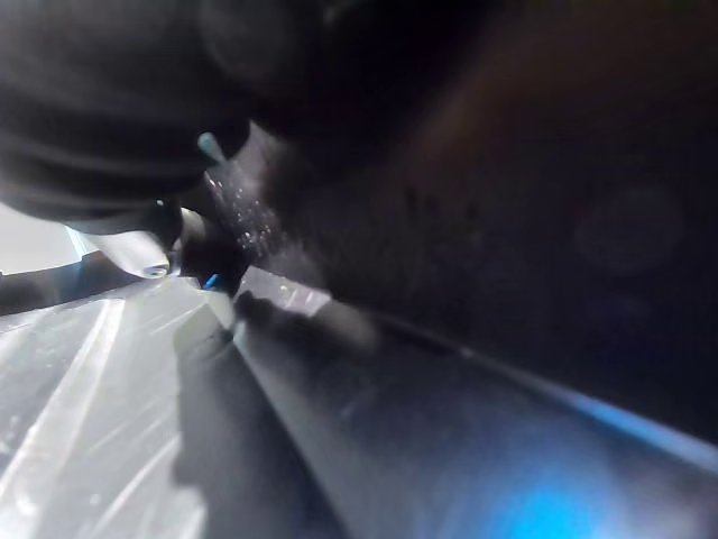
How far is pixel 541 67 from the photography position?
6.0cm

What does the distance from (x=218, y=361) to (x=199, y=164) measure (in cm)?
8.9

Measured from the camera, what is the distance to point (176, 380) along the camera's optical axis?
132 mm

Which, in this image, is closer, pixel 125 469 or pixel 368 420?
pixel 368 420

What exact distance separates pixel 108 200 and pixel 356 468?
70 mm

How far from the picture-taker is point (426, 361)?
79 millimetres

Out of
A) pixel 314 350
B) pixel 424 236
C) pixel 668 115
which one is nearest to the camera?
pixel 668 115

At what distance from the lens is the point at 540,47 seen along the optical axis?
5.9cm

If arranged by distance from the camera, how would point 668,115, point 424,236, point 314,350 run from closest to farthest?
point 668,115 < point 424,236 < point 314,350

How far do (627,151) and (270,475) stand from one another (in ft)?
0.299

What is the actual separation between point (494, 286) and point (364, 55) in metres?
0.048

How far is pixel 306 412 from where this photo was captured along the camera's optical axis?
0.083 metres

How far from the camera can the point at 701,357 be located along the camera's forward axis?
38 mm

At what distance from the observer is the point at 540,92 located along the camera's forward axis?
62 mm

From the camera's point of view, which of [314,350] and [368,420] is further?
[314,350]

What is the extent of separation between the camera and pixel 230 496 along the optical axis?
7.2 cm

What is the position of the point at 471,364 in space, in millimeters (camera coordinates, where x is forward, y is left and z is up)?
(66, -24, -16)

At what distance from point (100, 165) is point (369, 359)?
0.070 m

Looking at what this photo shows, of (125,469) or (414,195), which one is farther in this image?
(125,469)

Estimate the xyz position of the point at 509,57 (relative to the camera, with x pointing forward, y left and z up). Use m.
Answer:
(0.063, -0.030, 0.042)

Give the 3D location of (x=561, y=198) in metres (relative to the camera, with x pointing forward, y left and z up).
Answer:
(0.061, -0.038, 0.015)

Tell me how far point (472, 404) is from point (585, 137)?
0.169 feet

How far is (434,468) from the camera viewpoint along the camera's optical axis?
60 mm
